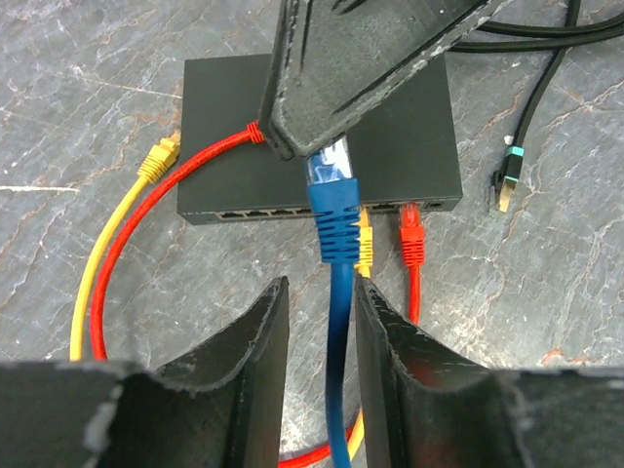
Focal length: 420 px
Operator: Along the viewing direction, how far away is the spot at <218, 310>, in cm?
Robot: 24.7 cm.
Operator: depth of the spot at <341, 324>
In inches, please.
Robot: 5.1 in.
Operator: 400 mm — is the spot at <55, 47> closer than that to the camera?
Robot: Yes.
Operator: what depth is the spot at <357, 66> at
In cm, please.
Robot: 10.7 cm.
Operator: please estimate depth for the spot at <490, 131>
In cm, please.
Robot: 26.1 cm.
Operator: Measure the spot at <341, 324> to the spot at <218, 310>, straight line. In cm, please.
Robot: 13.5 cm.
